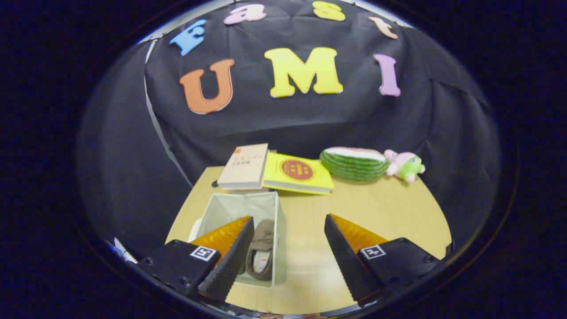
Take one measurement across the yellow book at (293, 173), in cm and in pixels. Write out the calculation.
Actual size ≈ 26.8 cm
Endpoints: (264, 169), (331, 180)
Size in pixels = √((331 − 264)² + (180 − 169)²) = 68 px
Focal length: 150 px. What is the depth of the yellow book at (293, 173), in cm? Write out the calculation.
Distance from the camera = focal length × actual size / size in pixels = 150 × 26.8 / 68 = 59.1 cm
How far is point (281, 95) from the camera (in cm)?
62.8
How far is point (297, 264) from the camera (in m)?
0.320
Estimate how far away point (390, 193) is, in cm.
49.5
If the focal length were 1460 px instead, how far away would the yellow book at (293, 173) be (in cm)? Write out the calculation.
Distance from the camera = focal length × actual size / size in pixels = 1460 × 26.8 / 68 = 575.4 cm
